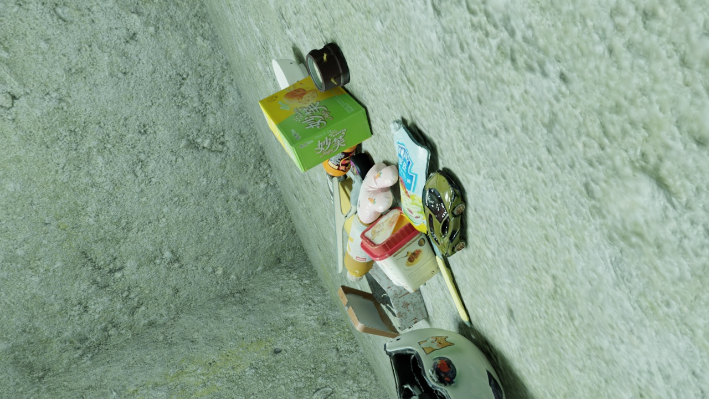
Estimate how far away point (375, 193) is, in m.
0.93
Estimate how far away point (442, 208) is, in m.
0.74
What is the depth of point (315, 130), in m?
0.98
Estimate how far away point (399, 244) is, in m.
0.90
